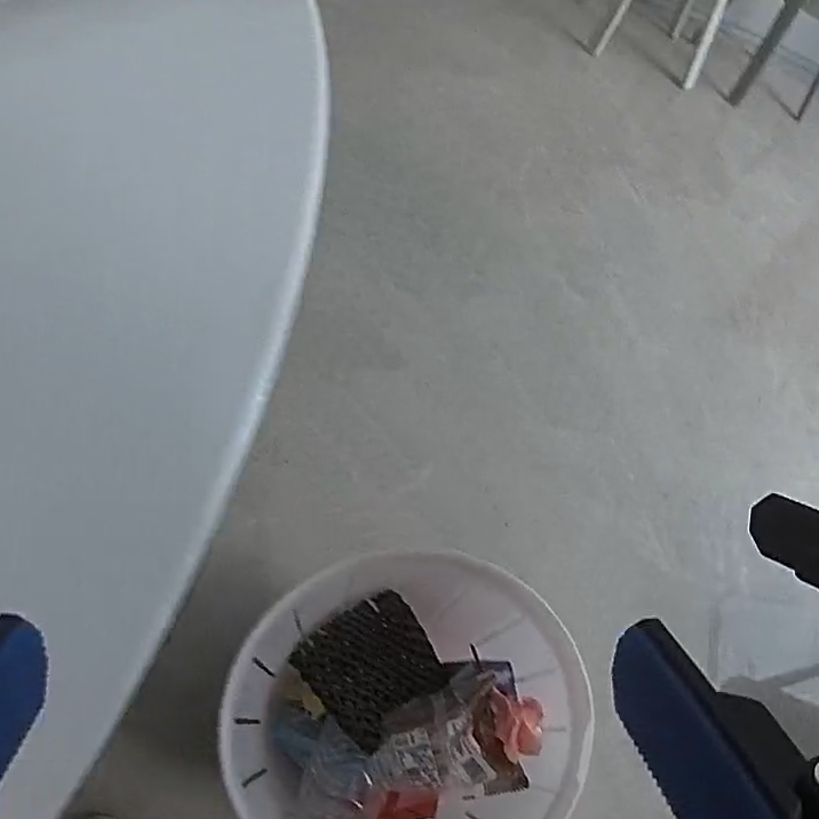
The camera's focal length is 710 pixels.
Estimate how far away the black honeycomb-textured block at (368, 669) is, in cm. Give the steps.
Physical size ≈ 10.0 cm
Endpoints: (324, 706), (421, 626)
Size in pixels = √((421 − 324)² + (706 − 626)²) = 126 px
Depth = focal length × physical size / size in pixels = 710 × 10.0 / 126 = 56.3 cm
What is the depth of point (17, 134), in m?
0.303
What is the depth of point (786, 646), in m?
1.011
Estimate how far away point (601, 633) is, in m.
0.988
